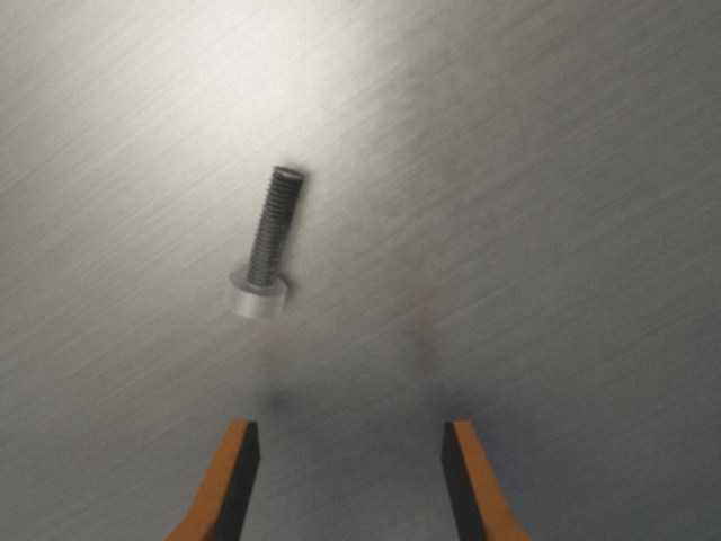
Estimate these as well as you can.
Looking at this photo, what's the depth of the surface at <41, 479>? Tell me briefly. 142 mm, roughly.
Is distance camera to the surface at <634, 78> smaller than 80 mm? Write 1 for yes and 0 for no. 0
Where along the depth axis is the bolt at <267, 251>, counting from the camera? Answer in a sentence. I'd estimate 105 mm.
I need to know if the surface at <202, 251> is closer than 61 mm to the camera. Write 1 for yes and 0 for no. 0
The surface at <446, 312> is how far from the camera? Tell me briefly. Maybe 125 mm.
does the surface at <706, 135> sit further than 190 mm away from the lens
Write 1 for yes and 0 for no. 0
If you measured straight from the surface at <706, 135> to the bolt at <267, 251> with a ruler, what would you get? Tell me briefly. Estimated: 114 mm.
